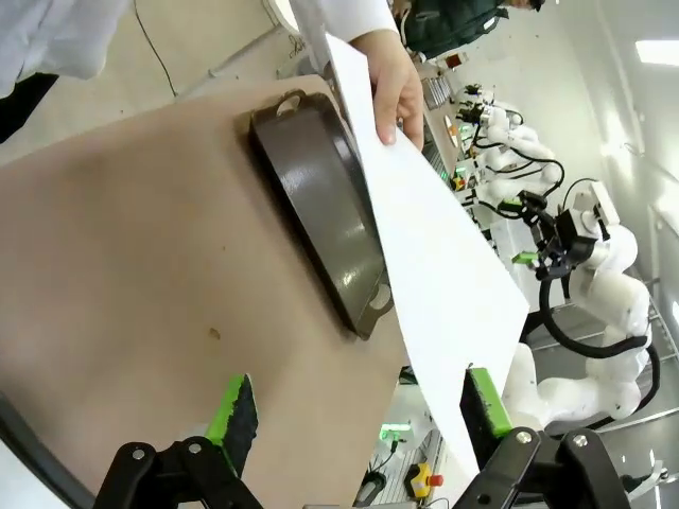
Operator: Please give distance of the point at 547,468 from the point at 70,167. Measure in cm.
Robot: 38.1 cm
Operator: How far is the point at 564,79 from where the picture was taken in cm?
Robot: 373.8 cm
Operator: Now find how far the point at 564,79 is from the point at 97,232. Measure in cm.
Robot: 509.0 cm
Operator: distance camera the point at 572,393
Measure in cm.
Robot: 81.0 cm
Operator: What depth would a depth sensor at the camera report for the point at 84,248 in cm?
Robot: 27.3 cm
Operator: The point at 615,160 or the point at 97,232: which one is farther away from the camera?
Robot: the point at 615,160
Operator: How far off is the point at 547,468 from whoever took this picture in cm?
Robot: 8.6 cm
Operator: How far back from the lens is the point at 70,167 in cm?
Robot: 27.0 cm
